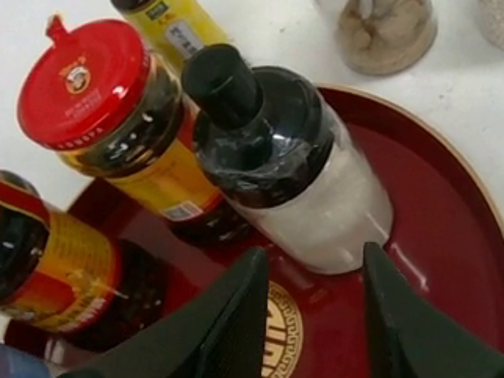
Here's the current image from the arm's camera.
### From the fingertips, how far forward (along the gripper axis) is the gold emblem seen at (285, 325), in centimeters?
7.0 cm

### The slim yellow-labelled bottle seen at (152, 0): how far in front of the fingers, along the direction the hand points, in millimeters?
211 mm

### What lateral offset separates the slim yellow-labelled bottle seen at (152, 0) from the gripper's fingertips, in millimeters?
left: 93 mm

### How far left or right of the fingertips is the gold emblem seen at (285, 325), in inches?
left: 0.8 in

